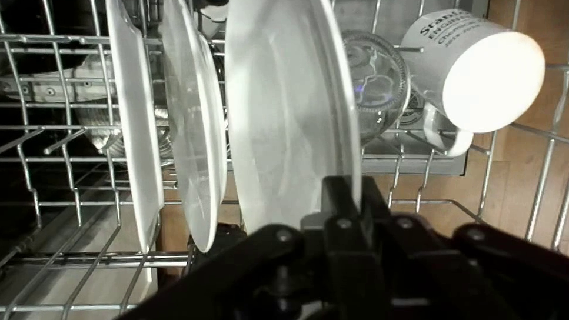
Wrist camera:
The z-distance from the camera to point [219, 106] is 26 cm.
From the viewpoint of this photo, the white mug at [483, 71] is 33 cm away.
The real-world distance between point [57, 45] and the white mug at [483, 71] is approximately 36 cm.
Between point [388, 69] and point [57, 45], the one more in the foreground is point [388, 69].
